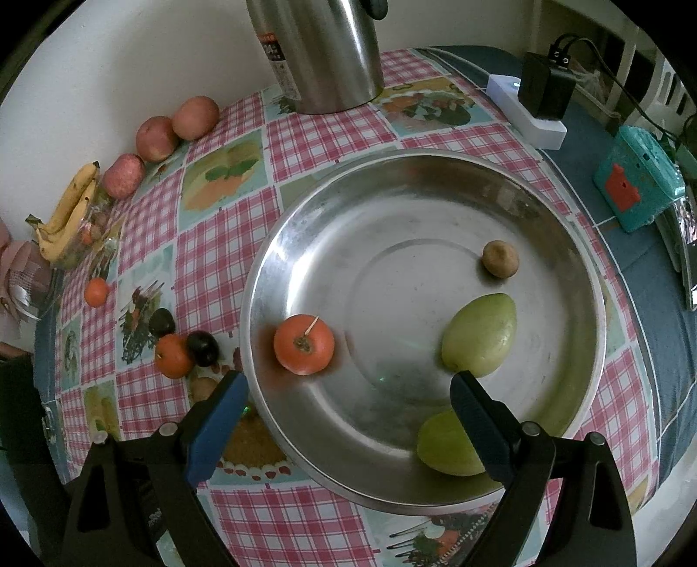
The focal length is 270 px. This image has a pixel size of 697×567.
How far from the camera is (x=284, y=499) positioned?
0.476ft

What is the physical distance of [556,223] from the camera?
13.3 cm

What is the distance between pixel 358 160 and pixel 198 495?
0.976 ft

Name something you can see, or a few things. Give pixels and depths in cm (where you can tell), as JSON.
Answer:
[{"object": "orange fruit", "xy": [304, 344], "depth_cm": 14.4}, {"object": "steel dish", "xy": [579, 279]}]

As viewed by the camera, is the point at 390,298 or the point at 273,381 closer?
the point at 273,381

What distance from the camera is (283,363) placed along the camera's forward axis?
15.0cm

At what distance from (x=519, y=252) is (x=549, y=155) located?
138 mm

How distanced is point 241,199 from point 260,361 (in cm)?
16.2

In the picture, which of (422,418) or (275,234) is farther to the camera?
(275,234)

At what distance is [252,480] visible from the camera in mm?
153

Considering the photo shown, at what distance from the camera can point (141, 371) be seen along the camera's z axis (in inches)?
7.86

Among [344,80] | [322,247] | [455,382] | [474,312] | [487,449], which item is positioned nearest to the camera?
[487,449]

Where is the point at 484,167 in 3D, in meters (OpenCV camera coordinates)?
(0.097, -0.093, 0.154)

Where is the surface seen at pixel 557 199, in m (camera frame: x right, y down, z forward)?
(0.183, -0.087, 0.167)

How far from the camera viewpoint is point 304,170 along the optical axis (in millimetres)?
223

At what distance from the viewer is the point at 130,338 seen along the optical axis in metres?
0.21

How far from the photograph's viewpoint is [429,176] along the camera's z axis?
0.17 meters

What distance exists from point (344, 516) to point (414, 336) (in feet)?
0.43
